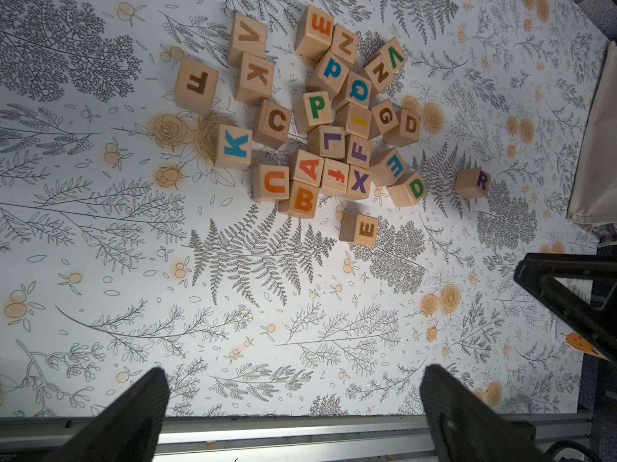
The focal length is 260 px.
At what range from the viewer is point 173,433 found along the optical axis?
24.0 cm

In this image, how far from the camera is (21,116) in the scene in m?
0.188

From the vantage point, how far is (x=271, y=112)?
0.243 meters

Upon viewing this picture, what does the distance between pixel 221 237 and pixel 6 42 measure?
21.3 cm

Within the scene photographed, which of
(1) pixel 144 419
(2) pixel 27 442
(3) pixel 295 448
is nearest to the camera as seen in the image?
(1) pixel 144 419

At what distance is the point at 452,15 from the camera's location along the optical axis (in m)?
0.385

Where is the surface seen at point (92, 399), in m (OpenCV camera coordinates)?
(-0.184, 0.135, 0.212)

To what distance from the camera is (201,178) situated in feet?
0.804

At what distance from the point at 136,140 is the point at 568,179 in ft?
2.318

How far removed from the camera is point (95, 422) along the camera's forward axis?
6.9 cm

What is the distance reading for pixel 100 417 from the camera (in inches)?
2.77

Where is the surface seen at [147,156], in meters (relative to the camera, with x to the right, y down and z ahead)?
(-0.145, -0.063, 0.225)

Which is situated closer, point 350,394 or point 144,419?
point 144,419

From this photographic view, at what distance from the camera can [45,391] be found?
19.8 centimetres

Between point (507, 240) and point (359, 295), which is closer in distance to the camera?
point (359, 295)

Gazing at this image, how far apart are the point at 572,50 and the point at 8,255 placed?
0.862 m

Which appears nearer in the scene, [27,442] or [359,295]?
[27,442]

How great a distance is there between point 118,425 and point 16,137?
0.238m

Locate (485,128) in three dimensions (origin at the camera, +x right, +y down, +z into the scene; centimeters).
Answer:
(27.0, -14.8, 42.1)

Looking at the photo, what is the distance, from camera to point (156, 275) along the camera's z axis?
0.755 feet

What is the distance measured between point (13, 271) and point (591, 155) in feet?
2.801

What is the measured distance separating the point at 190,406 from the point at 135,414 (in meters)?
0.201

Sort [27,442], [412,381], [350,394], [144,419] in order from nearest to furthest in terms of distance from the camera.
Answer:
[144,419]
[27,442]
[350,394]
[412,381]
